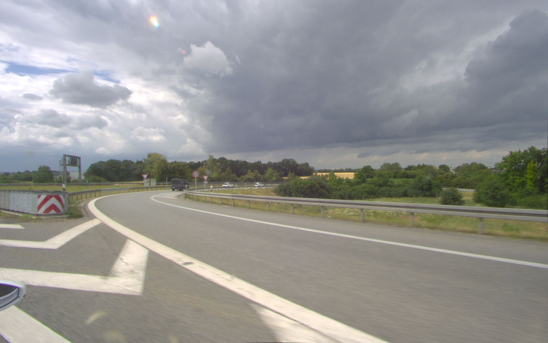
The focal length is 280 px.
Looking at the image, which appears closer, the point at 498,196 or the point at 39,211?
the point at 39,211

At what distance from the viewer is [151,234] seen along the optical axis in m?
7.89

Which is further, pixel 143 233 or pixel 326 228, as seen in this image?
pixel 326 228

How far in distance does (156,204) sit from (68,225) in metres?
10.9

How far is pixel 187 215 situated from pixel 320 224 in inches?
255

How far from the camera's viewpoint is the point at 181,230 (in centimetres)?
866

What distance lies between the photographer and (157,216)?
12.4 metres

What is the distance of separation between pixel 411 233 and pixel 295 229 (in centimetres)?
354

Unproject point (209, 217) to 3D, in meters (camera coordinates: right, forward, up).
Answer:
(-2.83, 12.25, -1.71)

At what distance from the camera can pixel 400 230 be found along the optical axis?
906 cm

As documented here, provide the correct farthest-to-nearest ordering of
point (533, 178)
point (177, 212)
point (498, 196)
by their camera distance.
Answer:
1. point (533, 178)
2. point (498, 196)
3. point (177, 212)

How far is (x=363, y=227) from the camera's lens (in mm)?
9605

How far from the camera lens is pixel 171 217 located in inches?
476

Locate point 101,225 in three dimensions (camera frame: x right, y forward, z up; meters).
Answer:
(-5.82, 9.43, -1.57)

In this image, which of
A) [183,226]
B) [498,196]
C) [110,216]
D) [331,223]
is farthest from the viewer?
[498,196]

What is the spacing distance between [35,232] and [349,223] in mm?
9965

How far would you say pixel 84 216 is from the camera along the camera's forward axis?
39.2 feet

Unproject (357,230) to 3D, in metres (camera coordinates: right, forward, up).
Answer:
(2.68, 9.00, -1.67)

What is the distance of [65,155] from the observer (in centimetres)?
6903

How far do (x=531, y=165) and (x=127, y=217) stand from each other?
104 metres

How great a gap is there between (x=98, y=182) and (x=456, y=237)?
273 feet

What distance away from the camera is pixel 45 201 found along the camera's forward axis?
10.9 meters

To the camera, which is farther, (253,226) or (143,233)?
(253,226)
